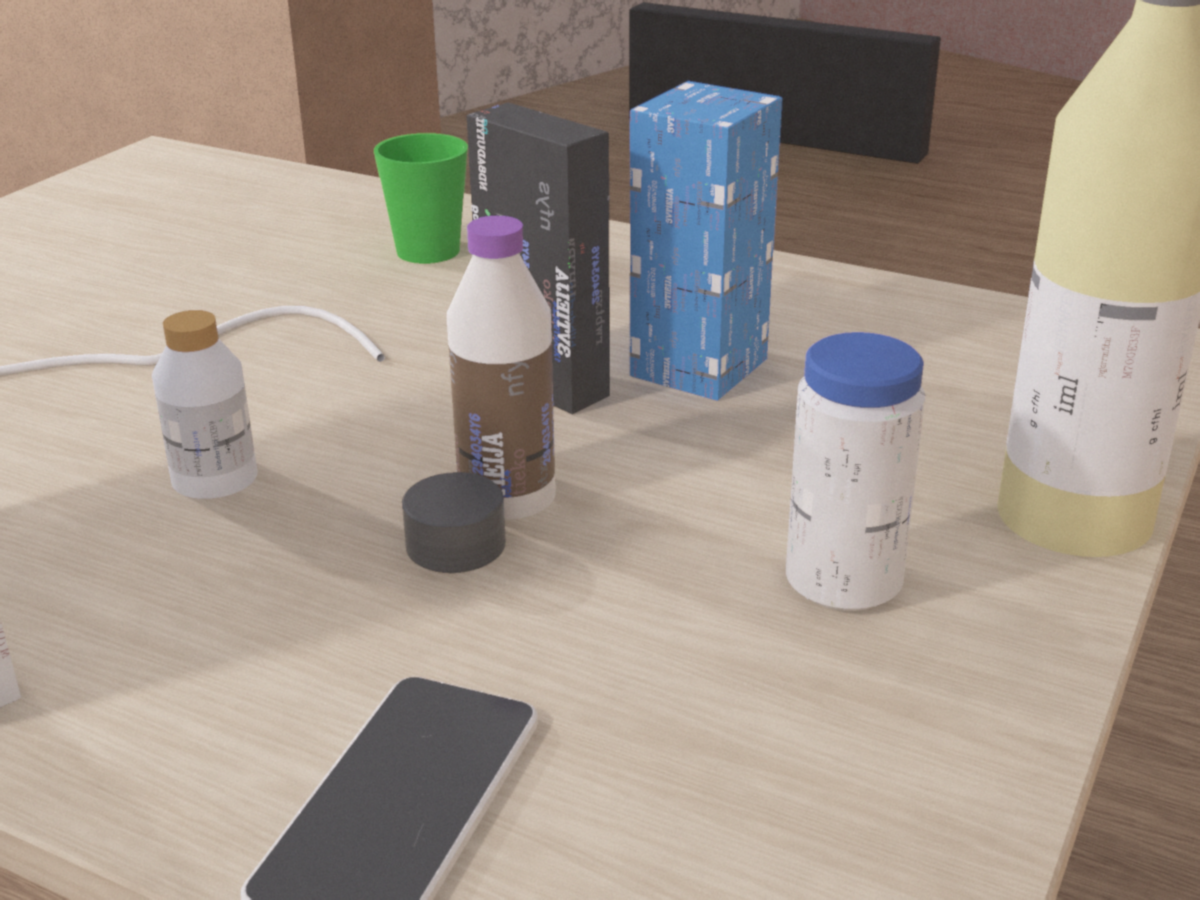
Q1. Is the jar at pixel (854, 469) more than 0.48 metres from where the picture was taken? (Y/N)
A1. Y

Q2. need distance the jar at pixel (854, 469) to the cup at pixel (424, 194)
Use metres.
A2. 0.54 metres

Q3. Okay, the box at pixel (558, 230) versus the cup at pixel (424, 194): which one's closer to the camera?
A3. the box

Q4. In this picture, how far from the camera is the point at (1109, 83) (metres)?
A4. 0.71 metres

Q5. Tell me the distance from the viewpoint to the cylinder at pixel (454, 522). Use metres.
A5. 0.79 metres

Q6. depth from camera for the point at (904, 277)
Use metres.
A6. 1.15 metres

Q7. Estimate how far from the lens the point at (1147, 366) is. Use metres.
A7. 0.76 metres

